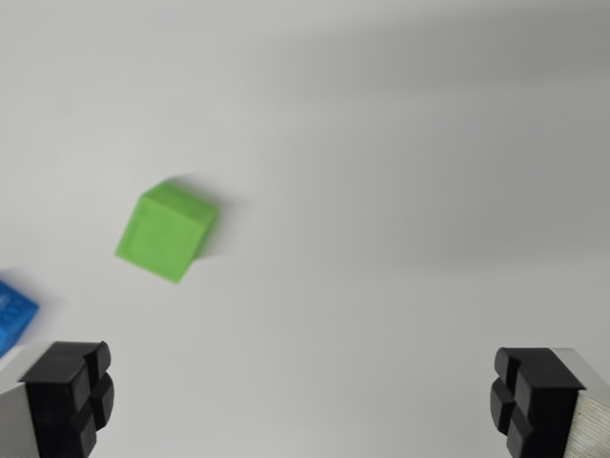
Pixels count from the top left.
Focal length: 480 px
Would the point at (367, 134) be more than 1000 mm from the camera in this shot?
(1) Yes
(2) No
2
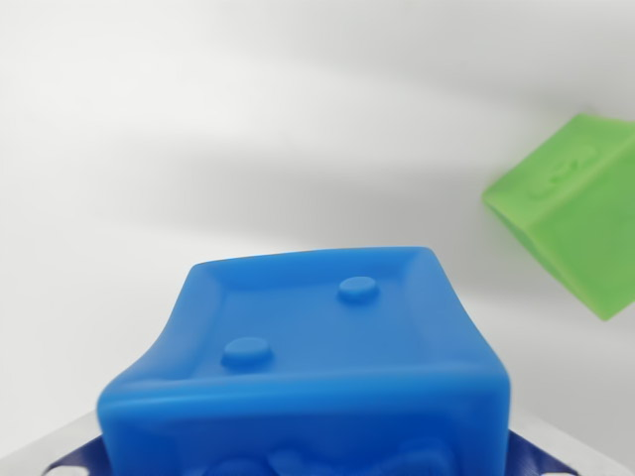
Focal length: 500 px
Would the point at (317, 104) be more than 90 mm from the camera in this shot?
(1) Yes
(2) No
1
